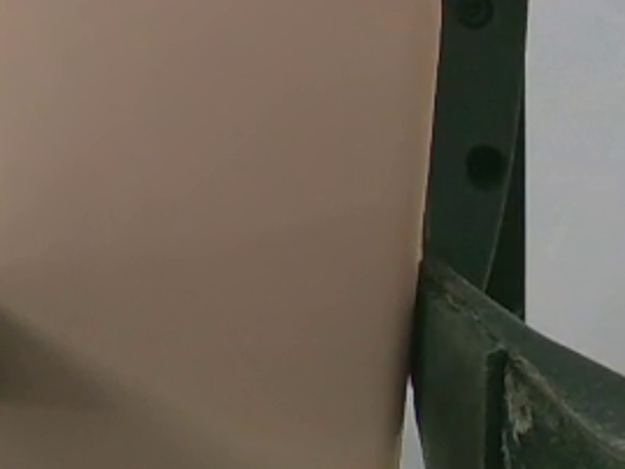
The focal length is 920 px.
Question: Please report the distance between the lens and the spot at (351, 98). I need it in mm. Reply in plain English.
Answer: From the viewpoint of this photo, the spot at (351, 98) is 126 millimetres away.

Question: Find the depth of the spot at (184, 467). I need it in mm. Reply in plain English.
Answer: Looking through the camera, the spot at (184, 467) is about 142 millimetres away.

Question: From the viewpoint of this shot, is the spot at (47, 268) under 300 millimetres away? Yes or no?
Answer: yes

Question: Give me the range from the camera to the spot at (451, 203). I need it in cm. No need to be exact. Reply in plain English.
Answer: The z-distance from the camera to the spot at (451, 203) is 19 centimetres.

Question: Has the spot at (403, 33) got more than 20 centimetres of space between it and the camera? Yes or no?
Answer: no

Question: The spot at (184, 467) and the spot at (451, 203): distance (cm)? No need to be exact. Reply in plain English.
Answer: Measured in 3D, the distance from the spot at (184, 467) to the spot at (451, 203) is 8 centimetres.

